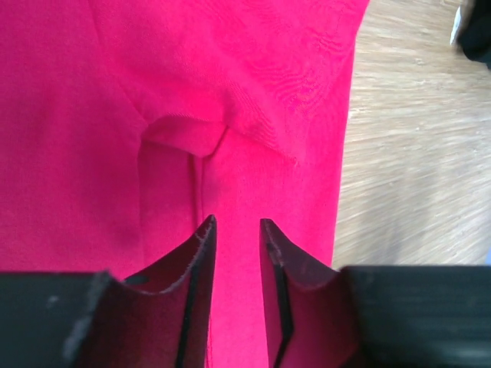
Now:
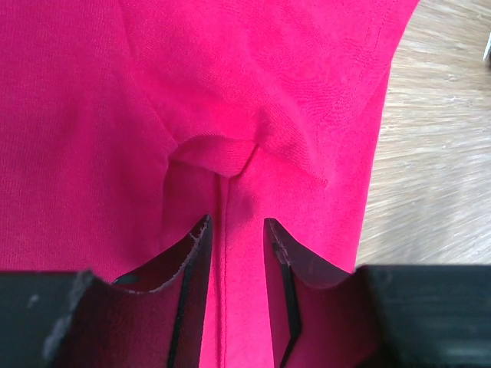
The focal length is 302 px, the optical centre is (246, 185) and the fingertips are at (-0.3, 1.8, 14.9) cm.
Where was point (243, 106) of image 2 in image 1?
[210, 90]
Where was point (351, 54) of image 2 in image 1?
[314, 41]
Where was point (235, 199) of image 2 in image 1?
[209, 178]
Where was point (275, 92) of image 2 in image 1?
[240, 77]
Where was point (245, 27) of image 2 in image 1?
[207, 17]
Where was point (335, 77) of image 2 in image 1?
[299, 62]
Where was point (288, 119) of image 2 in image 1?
[255, 102]
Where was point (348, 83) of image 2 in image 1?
[313, 68]
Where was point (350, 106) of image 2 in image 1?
[316, 89]
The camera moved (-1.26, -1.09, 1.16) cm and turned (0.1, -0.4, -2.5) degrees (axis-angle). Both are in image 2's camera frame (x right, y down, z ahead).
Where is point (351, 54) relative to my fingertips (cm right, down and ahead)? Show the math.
Same point in image 1: (314, 41)
Lens distortion: small
With the camera's turn undone = (314, 41) rotated by (-0.1, 0.4, 2.5) degrees = (322, 45)
Disparity in x = 322 - 351 = -29 px
Pixels from centre = 322 - 246 = 76 px
Depth = (focal length * move right - pixels from centre * move ahead) / disparity = (302 * (-1.26) - 76 * 1.16) / (-29) = (-380.52 - 88.16) / (-29) = -468.68 / (-29) = 16.2 cm
Right of the camera = (x - centre x) * depth / focal length = (351 - 246) * 16.2 / 302 = 5.6 cm
Down from the camera = (y - centre y) * depth / focal length = (54 - 185) * 16.2 / 302 = -7.0 cm
Offset = (right, down, depth) - fingertips = (5.6, -7.0, 16.2) - (-0.3, 1.8, 14.9) = (5.9, -8.8, 1.3) cm
Between the fingers? no
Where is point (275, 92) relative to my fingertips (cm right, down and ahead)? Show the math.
Same point in image 1: (240, 77)
Lens distortion: small
With the camera's turn undone = (240, 77) rotated by (-0.1, 0.4, 2.5) degrees = (247, 77)
Disparity in x = 247 - 275 = -28 px
Pixels from centre = 247 - 246 = 1 px
Depth = (focal length * move right - pixels from centre * move ahead) / disparity = (302 * (-1.26) - 1 * 1.16) / (-28) = (-380.52 - 1.16) / (-28) = -381.68 / (-28) = 13.6 cm
Right of the camera = (x - centre x) * depth / focal length = (275 - 246) * 13.6 / 302 = 1.3 cm
Down from the camera = (y - centre y) * depth / focal length = (92 - 185) * 13.6 / 302 = -4.2 cm
Offset = (right, down, depth) - fingertips = (1.3, -4.2, 13.6) - (-0.3, 1.8, 14.9) = (1.6, -6.0, -1.3) cm
Between the fingers? no
